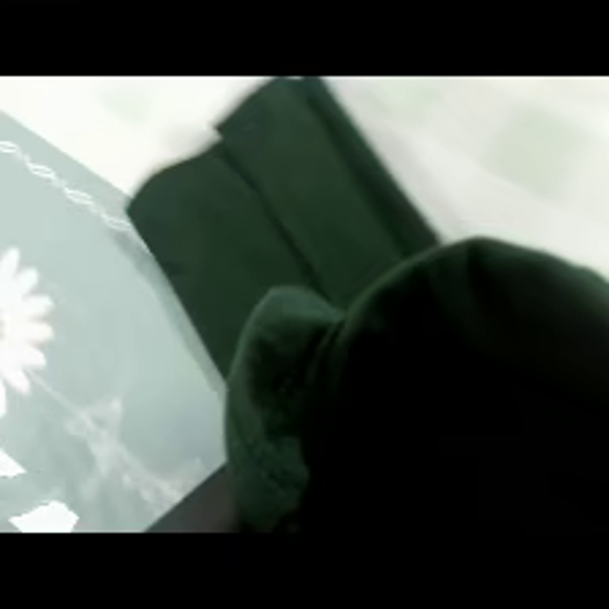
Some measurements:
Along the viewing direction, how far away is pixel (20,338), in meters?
0.428 meters
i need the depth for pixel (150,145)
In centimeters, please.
39.5 centimeters
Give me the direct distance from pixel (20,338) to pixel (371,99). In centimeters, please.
27.5 centimeters
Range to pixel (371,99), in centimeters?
34.2 centimeters
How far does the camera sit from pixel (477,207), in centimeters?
32.1 centimeters
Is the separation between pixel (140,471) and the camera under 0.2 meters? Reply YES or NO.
NO
